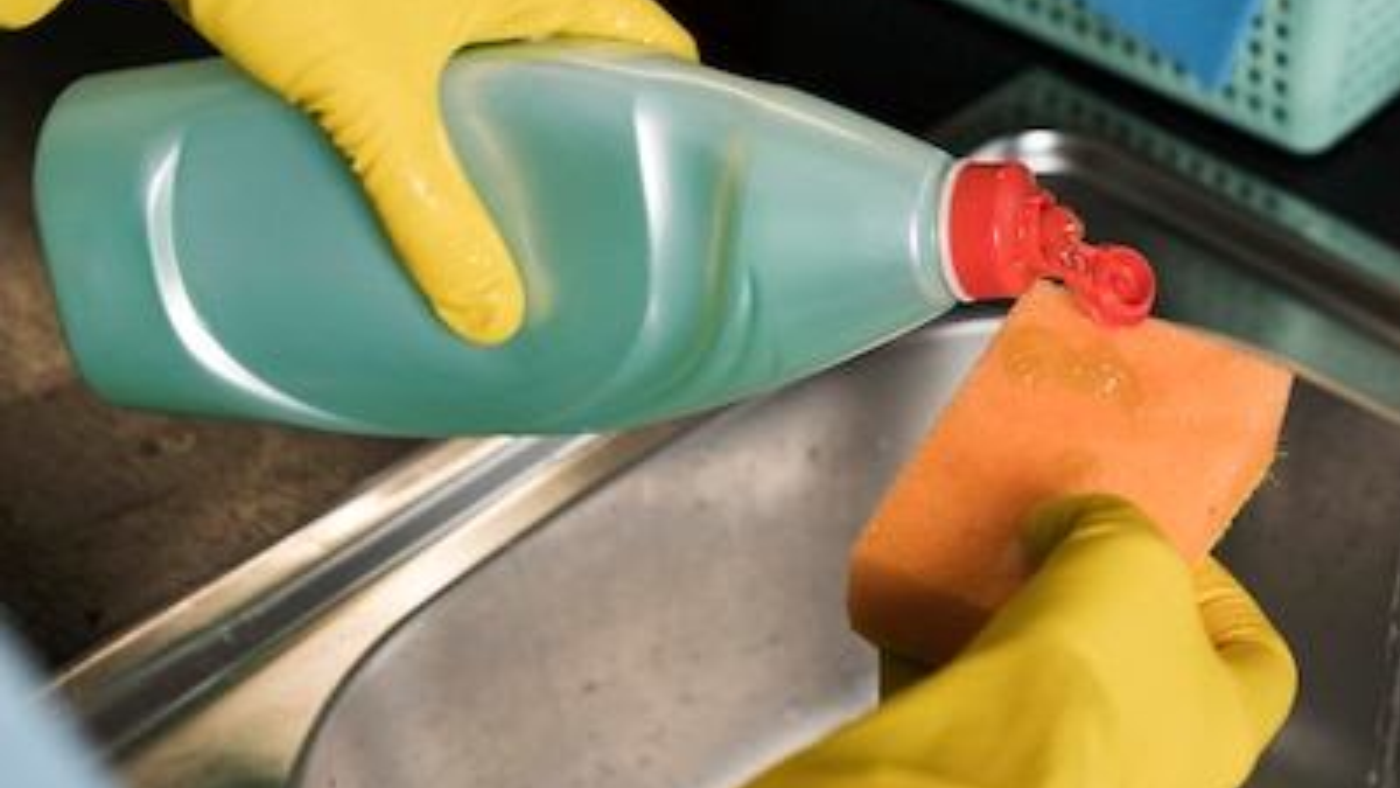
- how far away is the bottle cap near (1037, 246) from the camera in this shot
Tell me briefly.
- I'd estimate 32.1 inches.
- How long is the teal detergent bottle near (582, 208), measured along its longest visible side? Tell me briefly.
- I'd put the teal detergent bottle near (582, 208) at 9.9 inches.
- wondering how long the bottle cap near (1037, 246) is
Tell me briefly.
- It measures roughly 1.9 inches.
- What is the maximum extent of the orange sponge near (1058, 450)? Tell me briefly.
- Around 4.2 inches long.
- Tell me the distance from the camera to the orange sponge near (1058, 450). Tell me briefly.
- 34.1 inches or so.
